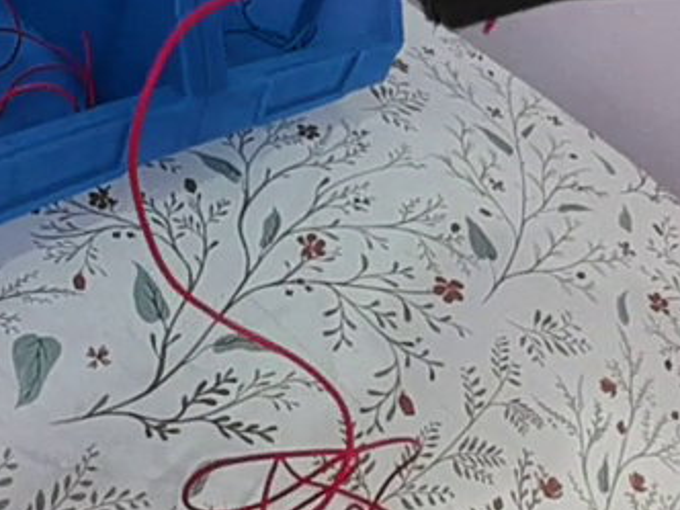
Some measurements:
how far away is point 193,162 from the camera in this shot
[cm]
35.7
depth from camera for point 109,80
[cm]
33.5
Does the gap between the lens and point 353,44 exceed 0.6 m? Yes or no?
No.
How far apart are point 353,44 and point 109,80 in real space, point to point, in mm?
137
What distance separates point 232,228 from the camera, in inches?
13.3
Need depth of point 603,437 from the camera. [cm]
33.3
